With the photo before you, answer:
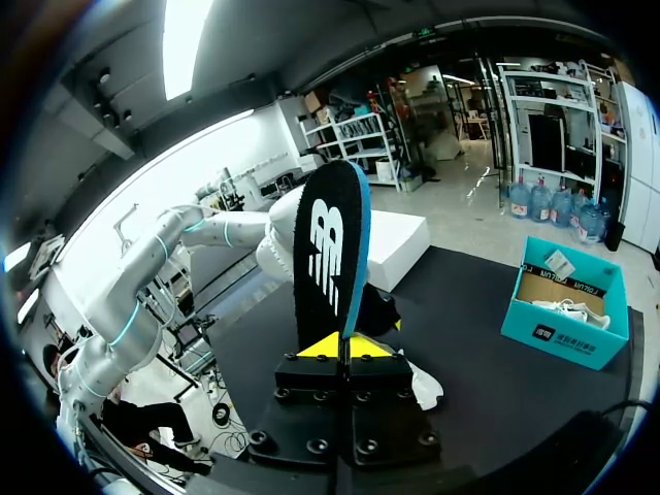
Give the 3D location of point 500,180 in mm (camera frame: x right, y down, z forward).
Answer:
(1968, -924, 2123)

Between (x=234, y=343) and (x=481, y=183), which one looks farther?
(x=481, y=183)

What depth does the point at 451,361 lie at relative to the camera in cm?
47.3

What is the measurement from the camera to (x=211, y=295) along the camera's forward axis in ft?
3.812

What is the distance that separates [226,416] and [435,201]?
11.424 ft

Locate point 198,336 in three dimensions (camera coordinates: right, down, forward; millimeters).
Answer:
(-1321, 745, 1517)

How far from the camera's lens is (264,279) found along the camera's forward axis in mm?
1329

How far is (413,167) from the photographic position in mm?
3398

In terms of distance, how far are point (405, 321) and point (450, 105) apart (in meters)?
5.637

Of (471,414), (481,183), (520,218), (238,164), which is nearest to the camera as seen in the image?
(471,414)

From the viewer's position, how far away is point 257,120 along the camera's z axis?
3949mm

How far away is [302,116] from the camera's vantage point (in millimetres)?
4386

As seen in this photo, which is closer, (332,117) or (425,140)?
(332,117)

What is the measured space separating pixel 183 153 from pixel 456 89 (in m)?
6.756

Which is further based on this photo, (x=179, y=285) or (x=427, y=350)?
(x=179, y=285)

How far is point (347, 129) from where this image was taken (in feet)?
11.700

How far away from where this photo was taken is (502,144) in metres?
1.823

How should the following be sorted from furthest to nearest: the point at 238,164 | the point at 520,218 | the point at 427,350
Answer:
the point at 238,164 → the point at 520,218 → the point at 427,350

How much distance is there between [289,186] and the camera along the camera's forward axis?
3.636 metres

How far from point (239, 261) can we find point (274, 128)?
4211 millimetres

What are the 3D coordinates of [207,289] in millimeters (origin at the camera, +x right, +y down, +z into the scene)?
(-936, 241, 1247)

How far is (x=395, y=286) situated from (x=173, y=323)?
1992 millimetres

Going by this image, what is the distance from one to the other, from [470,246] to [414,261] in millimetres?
1472
